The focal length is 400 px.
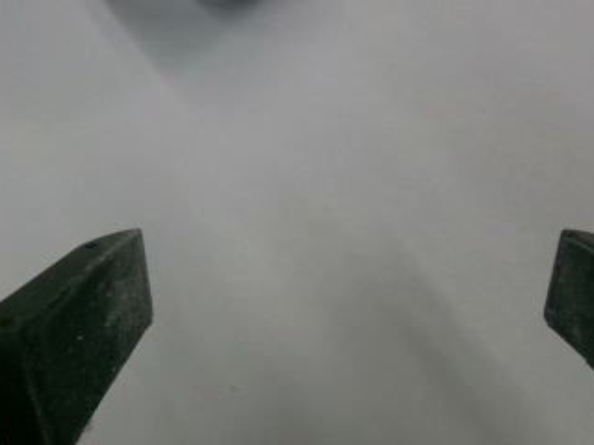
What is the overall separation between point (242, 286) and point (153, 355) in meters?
0.040

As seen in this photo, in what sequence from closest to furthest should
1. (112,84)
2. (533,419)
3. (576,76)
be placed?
(533,419), (576,76), (112,84)

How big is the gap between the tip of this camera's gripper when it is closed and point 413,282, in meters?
0.044

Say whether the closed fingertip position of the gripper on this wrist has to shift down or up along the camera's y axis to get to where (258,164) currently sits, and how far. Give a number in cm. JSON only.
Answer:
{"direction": "up", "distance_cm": 2.9}

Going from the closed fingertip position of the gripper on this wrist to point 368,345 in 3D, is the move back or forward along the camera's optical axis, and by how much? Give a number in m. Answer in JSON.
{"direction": "forward", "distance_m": 0.027}

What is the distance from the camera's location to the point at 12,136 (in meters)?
0.175

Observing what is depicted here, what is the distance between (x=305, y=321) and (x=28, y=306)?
0.095m

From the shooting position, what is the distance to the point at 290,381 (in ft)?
0.456

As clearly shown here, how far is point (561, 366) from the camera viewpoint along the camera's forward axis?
131 mm

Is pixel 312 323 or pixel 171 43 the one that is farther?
pixel 171 43

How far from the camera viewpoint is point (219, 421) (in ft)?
0.454

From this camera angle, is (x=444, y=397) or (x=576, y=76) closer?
(x=444, y=397)

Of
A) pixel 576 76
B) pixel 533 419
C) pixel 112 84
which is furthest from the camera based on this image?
pixel 112 84

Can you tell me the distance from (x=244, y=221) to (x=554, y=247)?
0.113 metres

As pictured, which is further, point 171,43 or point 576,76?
point 171,43

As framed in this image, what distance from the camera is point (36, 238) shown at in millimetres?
162

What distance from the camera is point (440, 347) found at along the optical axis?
136 millimetres

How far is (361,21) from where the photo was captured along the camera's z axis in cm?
17.2

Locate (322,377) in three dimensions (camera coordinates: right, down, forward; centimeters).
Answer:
(0.9, 5.3, 13.8)

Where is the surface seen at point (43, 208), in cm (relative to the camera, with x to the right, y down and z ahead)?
(-10.1, -0.6, 16.5)

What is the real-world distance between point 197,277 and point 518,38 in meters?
0.162

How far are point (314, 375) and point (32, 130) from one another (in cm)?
15.4

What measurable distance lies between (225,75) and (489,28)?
0.370 ft

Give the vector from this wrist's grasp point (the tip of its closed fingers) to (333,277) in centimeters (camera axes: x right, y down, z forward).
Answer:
(-0.1, 1.3, 3.4)

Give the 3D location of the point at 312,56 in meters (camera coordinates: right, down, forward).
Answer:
(0.007, -0.070, 0.170)

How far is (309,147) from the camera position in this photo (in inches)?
6.28

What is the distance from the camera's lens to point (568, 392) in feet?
0.422
